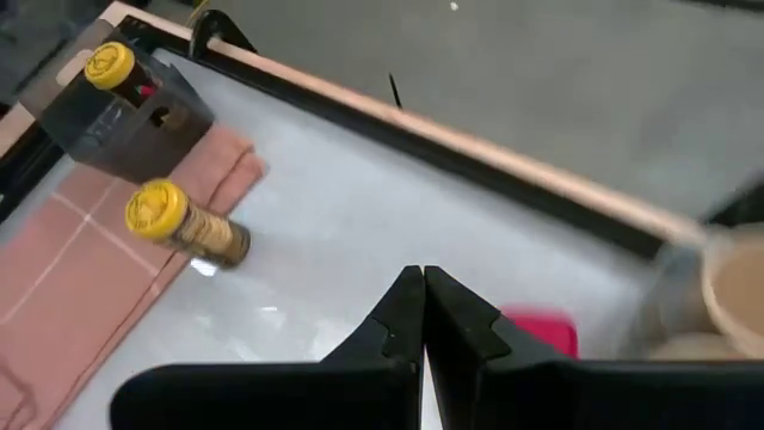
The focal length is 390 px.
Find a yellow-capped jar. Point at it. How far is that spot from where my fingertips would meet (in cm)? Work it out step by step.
Where the fingertips would meet: at (426, 283), depth ≈ 10.9 cm
Yellow-capped jar: at (165, 219), depth ≈ 29.9 cm
Ahead = object depth - fingertip depth = 29.9 - 10.9 = 19.0 cm
Right of the fingertips ≈ -18.4 cm
Down from the fingertips ≈ -1.7 cm
Distance = √(ahead² + right² + down²) = √(19.0² + (-18.4)² + (-1.7)²) = 26.5 cm
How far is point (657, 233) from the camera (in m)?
0.298
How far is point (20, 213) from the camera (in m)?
0.508
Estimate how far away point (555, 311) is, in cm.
30.5
